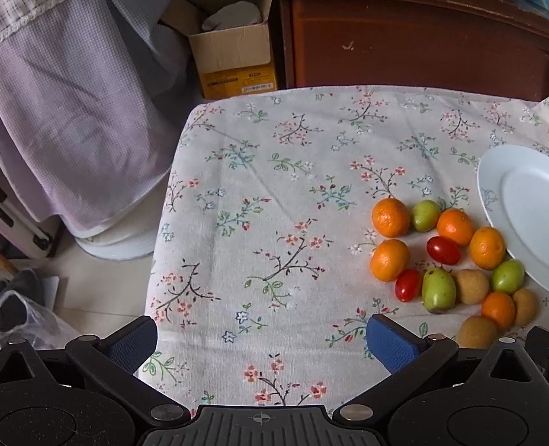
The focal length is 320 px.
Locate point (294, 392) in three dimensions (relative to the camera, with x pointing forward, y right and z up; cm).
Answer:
(18.7, 1.4, -10.8)

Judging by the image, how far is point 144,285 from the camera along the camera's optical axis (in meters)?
0.610

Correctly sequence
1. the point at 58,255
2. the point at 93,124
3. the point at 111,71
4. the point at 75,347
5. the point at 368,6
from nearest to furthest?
1. the point at 75,347
2. the point at 368,6
3. the point at 111,71
4. the point at 93,124
5. the point at 58,255

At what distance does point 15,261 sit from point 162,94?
60.1 cm

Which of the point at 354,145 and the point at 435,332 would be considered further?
the point at 354,145

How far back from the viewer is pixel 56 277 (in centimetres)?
61.1

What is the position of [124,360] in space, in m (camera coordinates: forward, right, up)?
(0.100, -0.054, -0.050)

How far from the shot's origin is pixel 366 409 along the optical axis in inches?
2.39

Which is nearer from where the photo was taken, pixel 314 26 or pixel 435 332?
pixel 435 332

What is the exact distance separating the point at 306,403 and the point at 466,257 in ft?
0.567

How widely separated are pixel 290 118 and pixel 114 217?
1.251 feet

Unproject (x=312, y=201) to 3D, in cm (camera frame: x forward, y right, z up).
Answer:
(28.5, 3.3, 1.9)

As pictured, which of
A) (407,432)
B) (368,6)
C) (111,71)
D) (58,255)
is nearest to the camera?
(407,432)

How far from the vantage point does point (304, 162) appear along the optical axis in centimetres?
31.7

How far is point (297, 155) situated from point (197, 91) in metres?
0.305

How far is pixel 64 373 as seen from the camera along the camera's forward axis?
0.247 feet

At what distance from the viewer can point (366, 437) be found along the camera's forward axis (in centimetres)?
5.1

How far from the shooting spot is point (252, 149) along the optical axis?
334mm

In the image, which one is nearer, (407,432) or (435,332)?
(407,432)

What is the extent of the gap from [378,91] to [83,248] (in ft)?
2.254

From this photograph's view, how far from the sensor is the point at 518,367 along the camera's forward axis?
0.069 metres

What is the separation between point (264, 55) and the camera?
1.506ft

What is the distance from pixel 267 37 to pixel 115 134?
0.278 m
